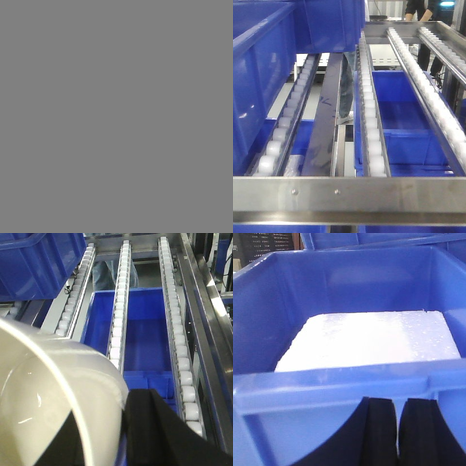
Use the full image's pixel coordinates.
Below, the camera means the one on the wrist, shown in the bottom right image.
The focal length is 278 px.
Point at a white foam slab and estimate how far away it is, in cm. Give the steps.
Location: (369, 341)
Opposite edges: (291, 344), (450, 331)
Span in the image = √((450 - 291)² + (344 - 331)²) = 160 px
Actual span ≈ 24.6 cm
Distance from the camera = focal length × actual span / span in the image = 278 × 24.6 / 160 = 42.7 cm
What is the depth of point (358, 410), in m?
0.106
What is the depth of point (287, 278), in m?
0.581
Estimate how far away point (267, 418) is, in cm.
21.4
